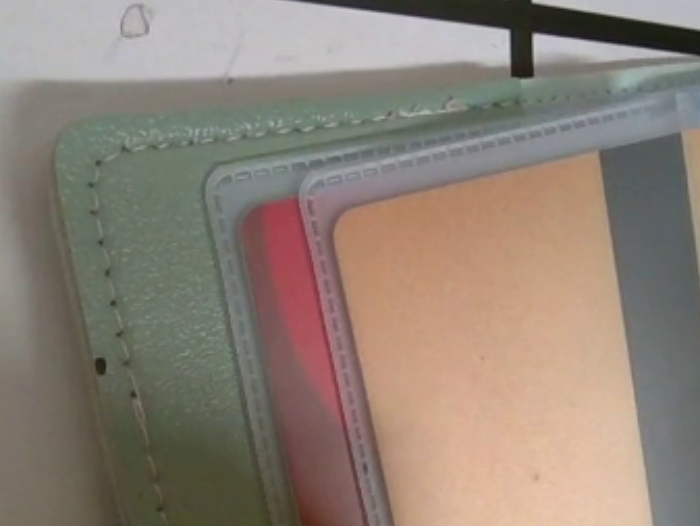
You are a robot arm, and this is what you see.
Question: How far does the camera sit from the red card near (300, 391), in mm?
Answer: 86mm

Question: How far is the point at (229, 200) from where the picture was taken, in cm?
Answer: 8.4cm

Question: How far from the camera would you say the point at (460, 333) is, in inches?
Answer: 3.7in

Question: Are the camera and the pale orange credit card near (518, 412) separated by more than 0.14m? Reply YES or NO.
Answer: NO

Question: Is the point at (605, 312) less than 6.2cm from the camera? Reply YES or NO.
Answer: NO

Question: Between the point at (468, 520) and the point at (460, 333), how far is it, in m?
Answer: 0.022m

